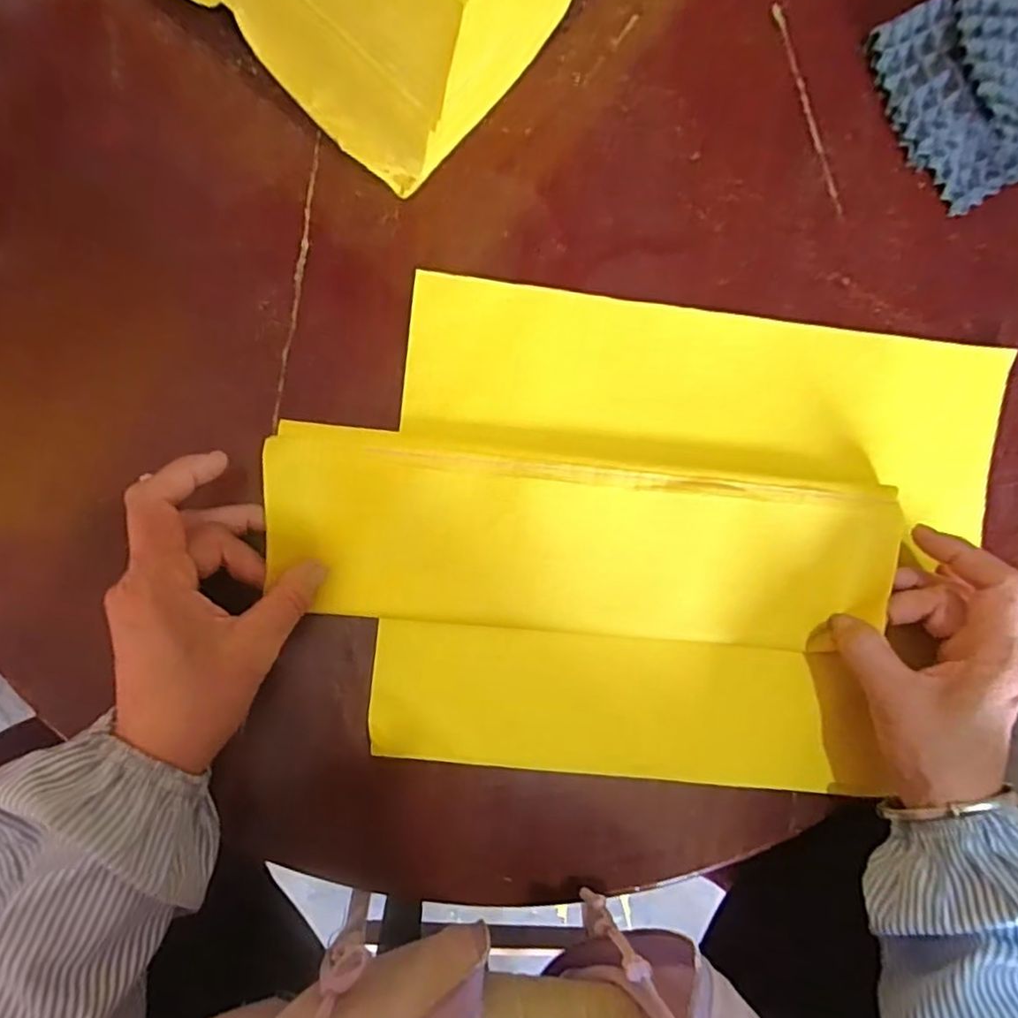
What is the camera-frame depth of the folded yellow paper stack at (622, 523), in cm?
35.4
